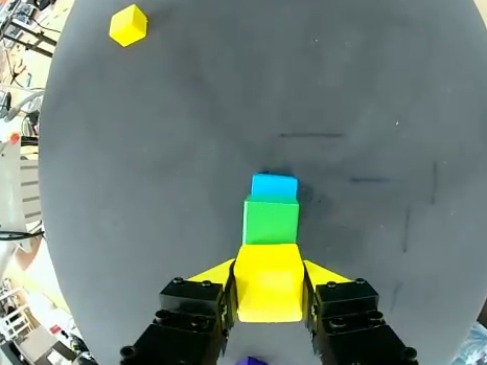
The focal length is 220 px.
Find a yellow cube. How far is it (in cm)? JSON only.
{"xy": [267, 269], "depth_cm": 8.9}
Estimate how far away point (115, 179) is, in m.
0.174
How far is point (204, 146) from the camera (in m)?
0.172
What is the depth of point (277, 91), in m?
0.168
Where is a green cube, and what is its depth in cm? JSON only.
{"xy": [269, 215], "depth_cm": 11.9}
